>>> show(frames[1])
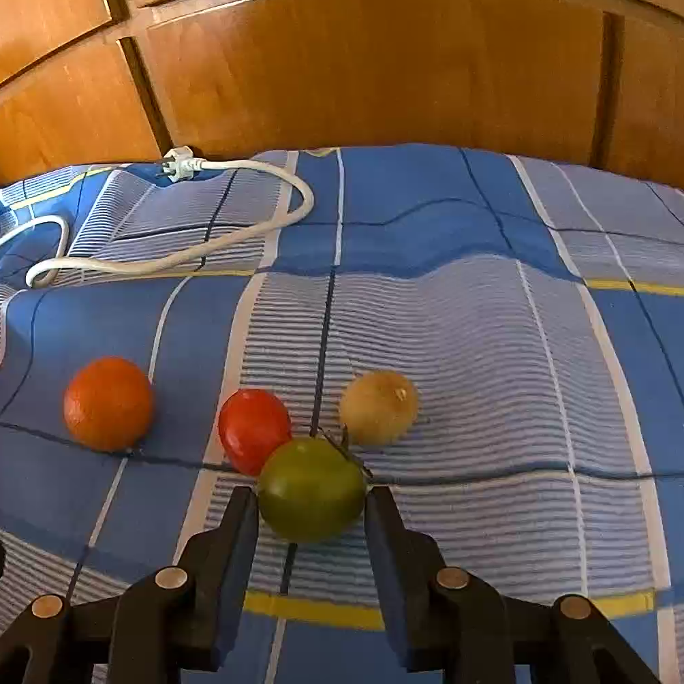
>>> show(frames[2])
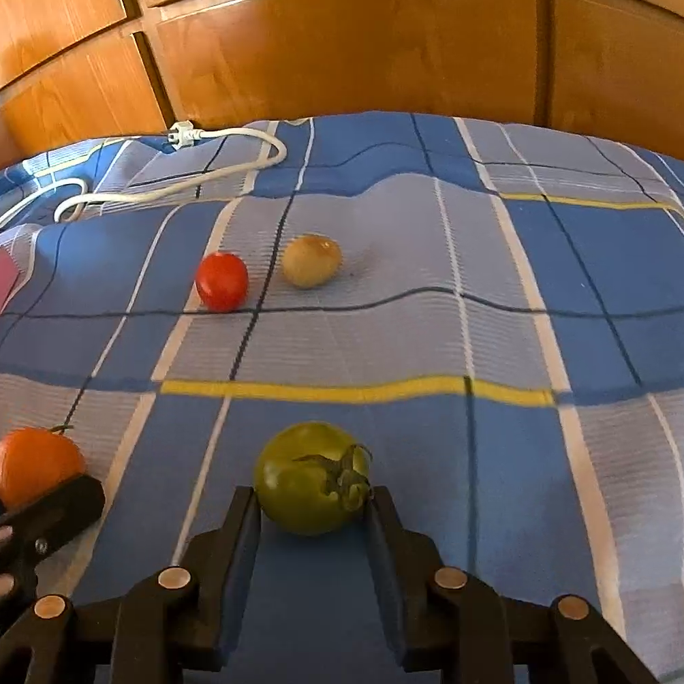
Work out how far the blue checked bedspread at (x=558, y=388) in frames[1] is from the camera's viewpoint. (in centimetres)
approximately 14.2 cm
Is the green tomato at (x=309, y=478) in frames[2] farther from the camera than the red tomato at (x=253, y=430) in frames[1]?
nope
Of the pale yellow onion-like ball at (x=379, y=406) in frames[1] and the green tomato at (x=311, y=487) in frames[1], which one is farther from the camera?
the pale yellow onion-like ball
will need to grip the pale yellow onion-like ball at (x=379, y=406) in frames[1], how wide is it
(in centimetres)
approximately 2.7 cm
